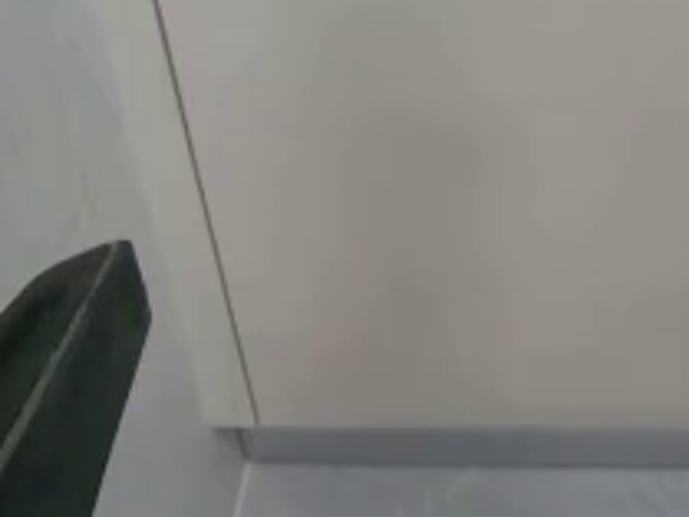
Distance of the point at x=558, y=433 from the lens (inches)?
The camera is 34.0 in from the point at x=558, y=433.
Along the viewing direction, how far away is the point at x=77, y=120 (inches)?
About 22.8 in from the camera.
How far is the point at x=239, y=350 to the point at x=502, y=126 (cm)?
Looks like 25.0 cm.
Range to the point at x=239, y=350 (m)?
It's 0.750 m away.
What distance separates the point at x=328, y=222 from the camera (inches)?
Maybe 26.4 in.
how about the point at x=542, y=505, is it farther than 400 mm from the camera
Yep
